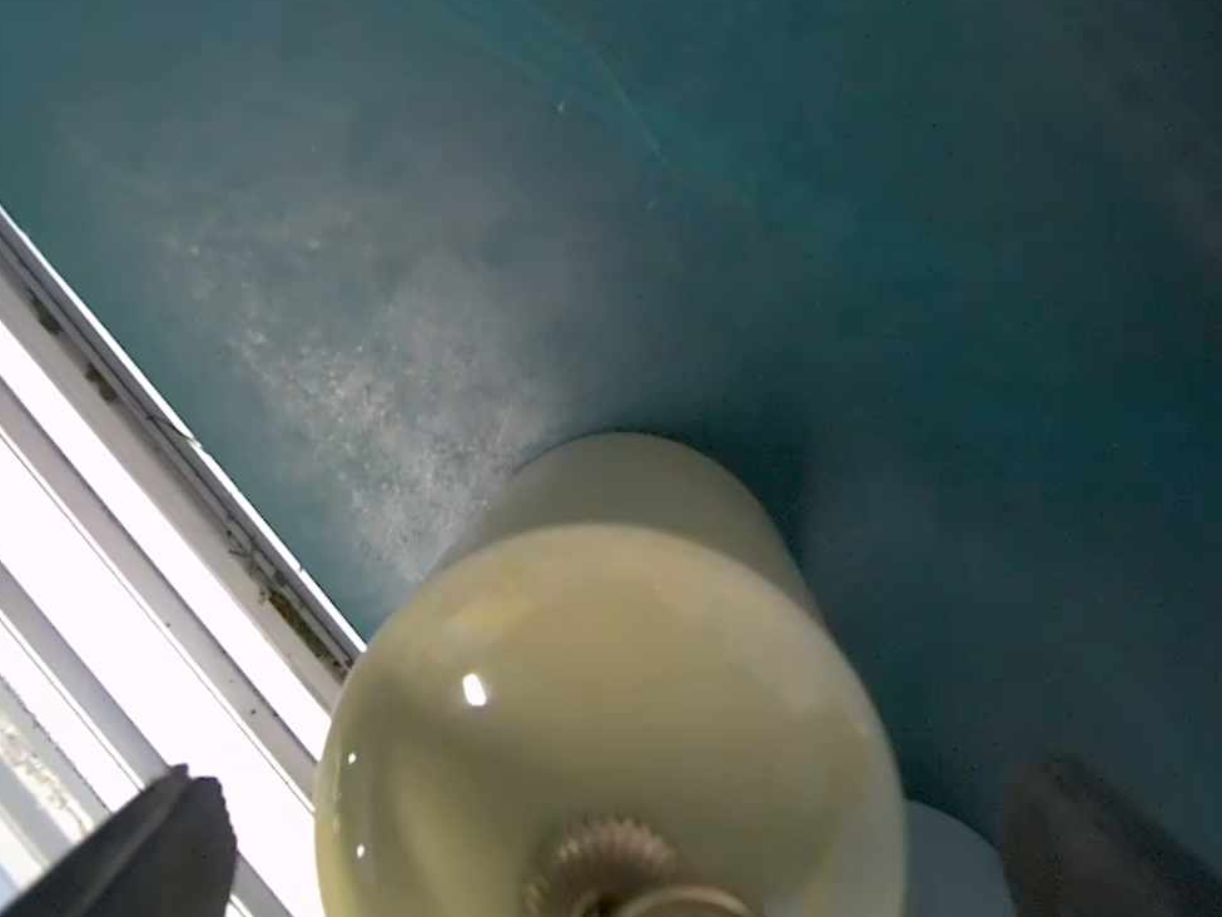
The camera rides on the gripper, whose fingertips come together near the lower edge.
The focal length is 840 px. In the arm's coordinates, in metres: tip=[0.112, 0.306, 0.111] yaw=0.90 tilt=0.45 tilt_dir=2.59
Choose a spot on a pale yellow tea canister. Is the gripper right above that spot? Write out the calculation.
Pale yellow tea canister: at (611, 685)
Where the gripper would land: (610, 793)
Error right in the image ≈ -0.001 m
Error up in the image ≈ 0.012 m
Image right, in the arm's axes = (cos(yaw), sin(yaw)) = (cos(0.90), sin(0.90)) = (0.622, 0.783)
Image up, in the arm's axes = (-sin(yaw), cos(yaw)) = (-0.783, 0.622)
Move = error right × image right + error up × image up = -0.001 × (0.622, 0.783) + 0.012 × (-0.783, 0.622) = (-0.010, 0.007) m
New position = tip + move = (0.112, 0.306) + (-0.010, 0.007) = (0.102, 0.313) m
Distance to move = √((-0.010)² + 0.007²) = 0.012 m
Lined up (within 0.02 m)? 0.012 < 0.02, so yes
